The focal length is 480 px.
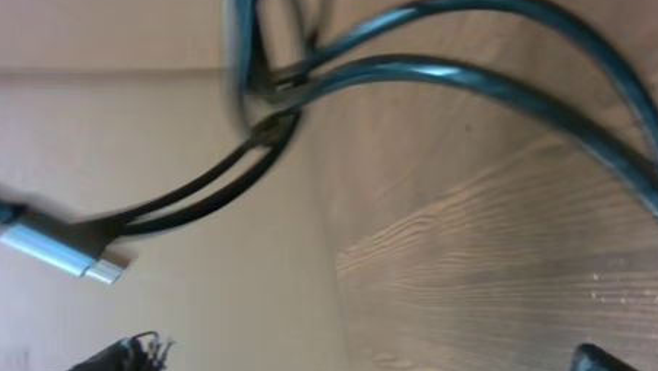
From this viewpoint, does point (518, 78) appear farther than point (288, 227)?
No

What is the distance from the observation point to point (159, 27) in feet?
2.554

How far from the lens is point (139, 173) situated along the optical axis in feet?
3.088

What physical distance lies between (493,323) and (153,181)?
754 mm

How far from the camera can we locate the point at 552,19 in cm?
25.8

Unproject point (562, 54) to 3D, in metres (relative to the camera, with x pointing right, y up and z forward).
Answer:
(0.130, 0.073, 0.254)

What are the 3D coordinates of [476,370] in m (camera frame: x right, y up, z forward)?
(0.127, -0.159, 0.396)

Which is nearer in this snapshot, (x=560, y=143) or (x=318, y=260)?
(x=560, y=143)

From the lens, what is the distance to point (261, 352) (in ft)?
2.933

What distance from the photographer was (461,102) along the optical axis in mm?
372

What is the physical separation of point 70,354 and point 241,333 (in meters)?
0.287

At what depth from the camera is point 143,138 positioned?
37.61 inches

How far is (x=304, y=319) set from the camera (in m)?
0.920

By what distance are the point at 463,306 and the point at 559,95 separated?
217 mm

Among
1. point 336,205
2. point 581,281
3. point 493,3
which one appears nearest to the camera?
point 581,281

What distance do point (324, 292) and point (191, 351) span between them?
26.4 centimetres

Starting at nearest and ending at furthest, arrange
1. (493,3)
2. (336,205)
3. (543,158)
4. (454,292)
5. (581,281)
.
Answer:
(581,281) → (543,158) → (493,3) → (454,292) → (336,205)

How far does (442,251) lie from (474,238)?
67 millimetres

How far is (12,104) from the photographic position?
3.044ft

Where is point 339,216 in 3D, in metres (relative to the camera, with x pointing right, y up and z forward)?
(0.020, -0.056, 0.850)

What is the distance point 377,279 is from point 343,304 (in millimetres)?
263

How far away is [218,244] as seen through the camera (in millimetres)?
934

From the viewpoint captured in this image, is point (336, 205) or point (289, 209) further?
point (289, 209)
